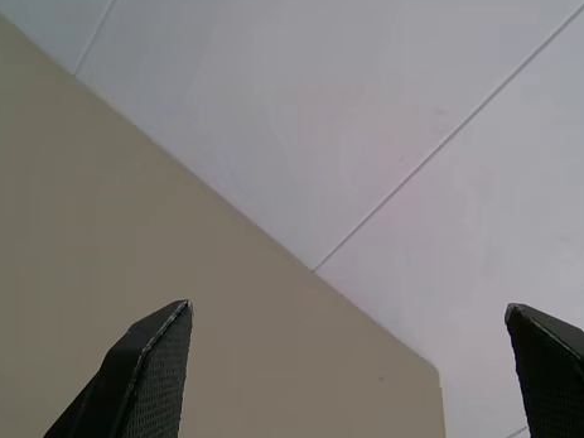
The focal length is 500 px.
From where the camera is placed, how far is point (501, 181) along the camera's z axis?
600 millimetres

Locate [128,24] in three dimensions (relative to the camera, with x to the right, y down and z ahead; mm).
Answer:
(-193, -229, 594)

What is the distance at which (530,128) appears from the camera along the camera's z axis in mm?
569

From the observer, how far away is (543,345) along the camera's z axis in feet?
0.291

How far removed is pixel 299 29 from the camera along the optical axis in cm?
57.7

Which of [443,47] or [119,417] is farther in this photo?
[443,47]

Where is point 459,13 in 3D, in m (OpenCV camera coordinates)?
(0.182, -0.223, 0.546)

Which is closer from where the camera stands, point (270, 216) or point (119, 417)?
point (119, 417)

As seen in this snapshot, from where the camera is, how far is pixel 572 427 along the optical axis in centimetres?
7.7

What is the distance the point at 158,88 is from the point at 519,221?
0.475 metres

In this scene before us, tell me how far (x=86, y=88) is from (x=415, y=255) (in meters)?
0.485

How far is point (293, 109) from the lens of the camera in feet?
2.012

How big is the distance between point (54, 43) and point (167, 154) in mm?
187

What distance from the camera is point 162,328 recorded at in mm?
89

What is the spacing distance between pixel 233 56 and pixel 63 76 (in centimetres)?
22.6

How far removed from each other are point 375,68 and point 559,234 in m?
0.303

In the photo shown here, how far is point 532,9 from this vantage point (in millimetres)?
531

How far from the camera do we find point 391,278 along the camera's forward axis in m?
0.682

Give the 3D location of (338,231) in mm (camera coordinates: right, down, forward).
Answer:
(63, 17, 667)

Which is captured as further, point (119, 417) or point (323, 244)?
point (323, 244)

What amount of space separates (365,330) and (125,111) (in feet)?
1.441
